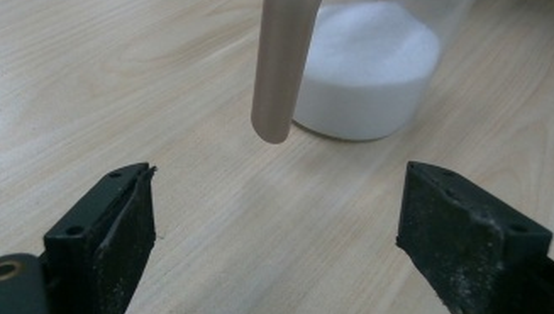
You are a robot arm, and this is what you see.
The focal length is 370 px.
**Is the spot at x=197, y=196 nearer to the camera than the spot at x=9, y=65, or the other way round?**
the spot at x=197, y=196

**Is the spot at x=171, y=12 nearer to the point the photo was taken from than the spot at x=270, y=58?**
no

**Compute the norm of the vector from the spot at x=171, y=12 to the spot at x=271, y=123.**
15cm

